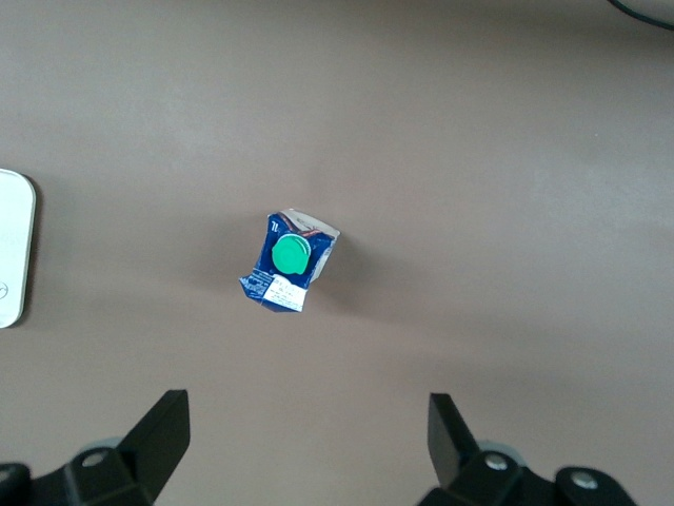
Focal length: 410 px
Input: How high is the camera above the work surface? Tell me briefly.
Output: The lens's height over the work surface is 54.4 centimeters.
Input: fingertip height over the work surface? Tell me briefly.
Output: The tool tip's height over the work surface is 38.9 centimeters.
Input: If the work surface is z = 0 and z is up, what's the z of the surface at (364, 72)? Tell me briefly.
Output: Relative to the work surface, the height of the surface at (364, 72) is 0.0 centimeters.
